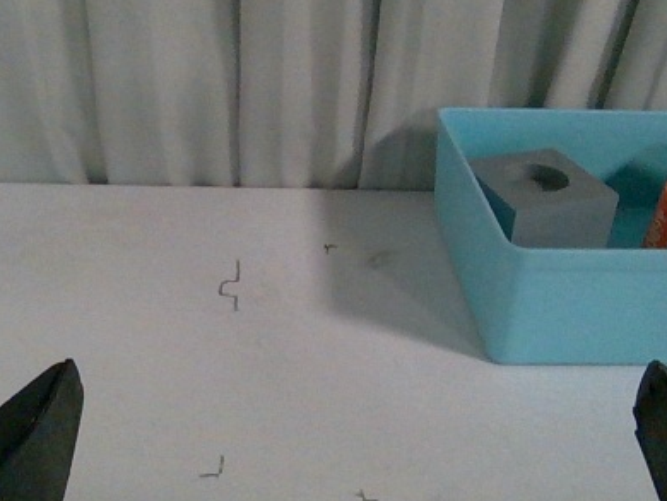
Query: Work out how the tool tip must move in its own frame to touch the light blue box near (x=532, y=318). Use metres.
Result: Right 0.158 m / down 0.212 m / forward 0.285 m.
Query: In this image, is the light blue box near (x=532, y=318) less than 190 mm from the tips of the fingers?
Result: No.
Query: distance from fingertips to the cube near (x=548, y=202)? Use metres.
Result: Around 0.439 m.
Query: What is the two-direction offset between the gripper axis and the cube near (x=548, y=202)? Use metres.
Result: Right 0.185 m / down 0.165 m.
